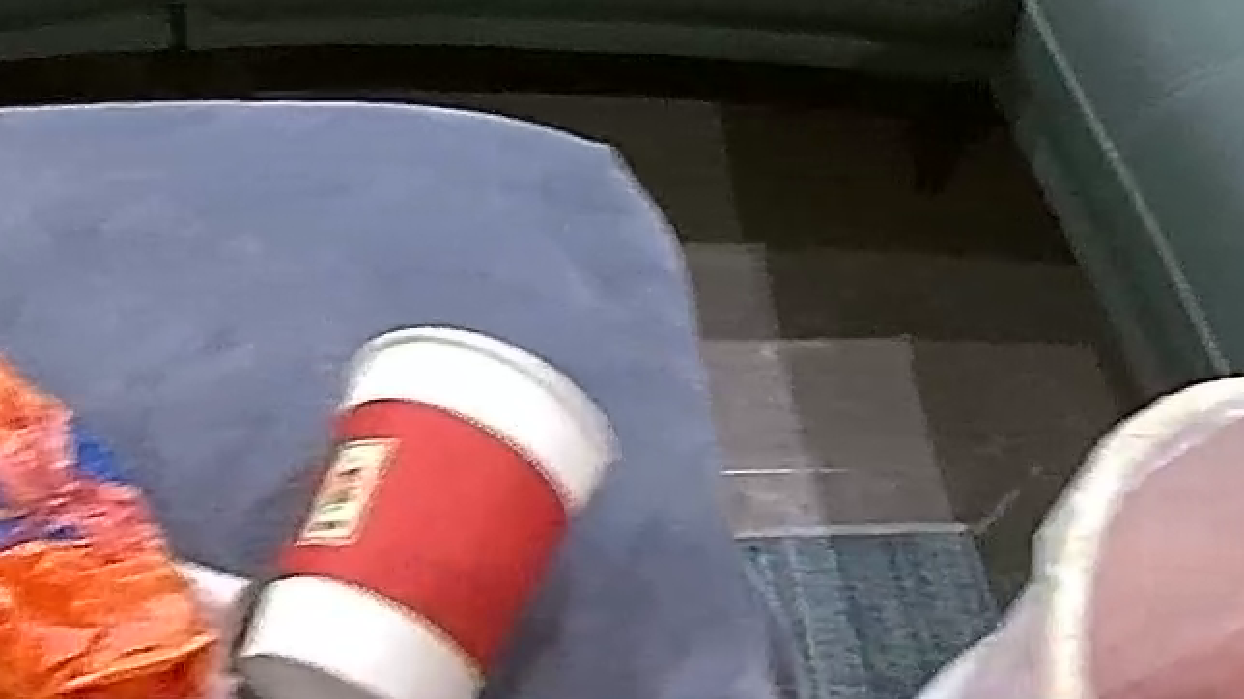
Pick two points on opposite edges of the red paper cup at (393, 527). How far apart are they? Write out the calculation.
Actual size ≈ 5.4 cm
Edge pixels: (319, 485), (526, 602)
Apparent size = √((526 - 319)² + (602 - 485)²) = 238 px
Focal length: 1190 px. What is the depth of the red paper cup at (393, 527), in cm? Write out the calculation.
Depth = focal length × actual size / apparent size = 1190 × 5.4 / 238 = 27.0 cm
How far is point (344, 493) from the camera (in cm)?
25.1
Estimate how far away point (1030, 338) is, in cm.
110.2
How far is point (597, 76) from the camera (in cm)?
112.2
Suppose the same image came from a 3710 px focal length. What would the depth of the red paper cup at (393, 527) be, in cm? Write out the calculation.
Depth = focal length × actual size / apparent size = 3710 × 5.4 / 238 = 84.2 cm
